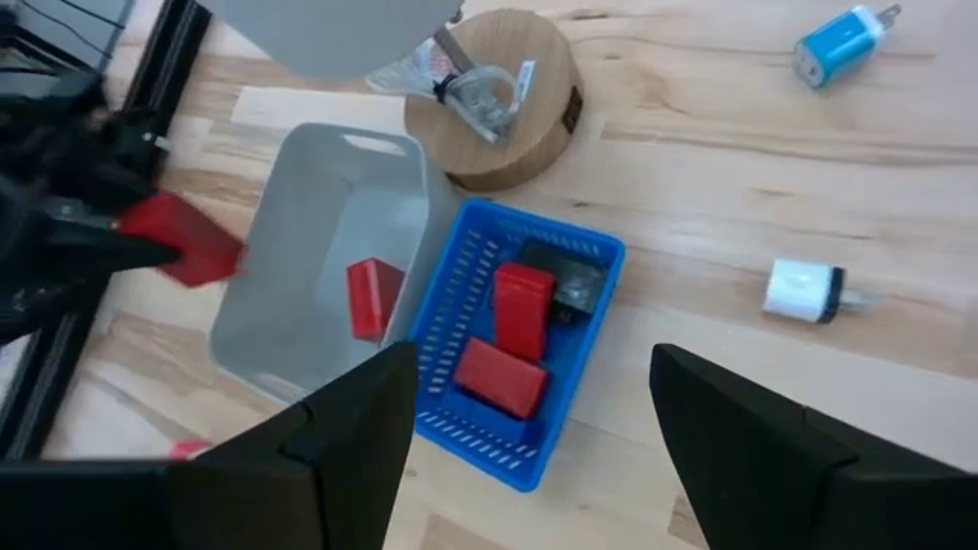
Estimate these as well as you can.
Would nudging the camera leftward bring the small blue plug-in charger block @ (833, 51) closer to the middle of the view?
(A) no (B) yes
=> (A)
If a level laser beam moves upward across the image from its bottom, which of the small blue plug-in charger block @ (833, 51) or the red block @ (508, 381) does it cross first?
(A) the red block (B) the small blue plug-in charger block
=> (A)
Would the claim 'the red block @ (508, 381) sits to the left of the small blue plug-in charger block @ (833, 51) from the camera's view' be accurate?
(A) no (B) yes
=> (B)
